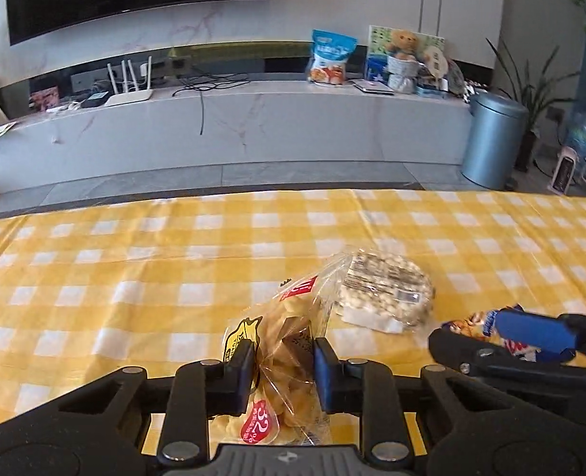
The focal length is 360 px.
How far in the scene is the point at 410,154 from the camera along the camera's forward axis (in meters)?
1.553

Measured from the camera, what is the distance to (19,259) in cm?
32.7

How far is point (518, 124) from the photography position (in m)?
1.269

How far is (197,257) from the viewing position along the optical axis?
339 millimetres

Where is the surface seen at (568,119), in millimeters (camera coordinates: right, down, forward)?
(1859, -842, 1781)

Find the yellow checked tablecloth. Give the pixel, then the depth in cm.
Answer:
[94,277], 31.0 cm

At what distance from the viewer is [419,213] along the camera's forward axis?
1.387ft

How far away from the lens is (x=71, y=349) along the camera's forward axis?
0.239 meters

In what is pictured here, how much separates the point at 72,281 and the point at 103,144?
1238mm

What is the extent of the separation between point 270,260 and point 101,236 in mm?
198

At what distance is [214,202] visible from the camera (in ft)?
1.391

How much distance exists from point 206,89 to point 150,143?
1.062ft

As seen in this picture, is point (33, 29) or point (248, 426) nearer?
point (248, 426)

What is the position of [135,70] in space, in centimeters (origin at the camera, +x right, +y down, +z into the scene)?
(-68.9, -75.5, 134.6)

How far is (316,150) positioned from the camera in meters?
1.486

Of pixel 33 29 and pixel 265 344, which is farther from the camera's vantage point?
pixel 33 29

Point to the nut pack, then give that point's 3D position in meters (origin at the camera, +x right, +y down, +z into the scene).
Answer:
(380, 292), at (0.071, 0.044, 0.280)

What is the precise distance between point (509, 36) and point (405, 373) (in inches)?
81.00

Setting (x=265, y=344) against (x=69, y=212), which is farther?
(x=69, y=212)
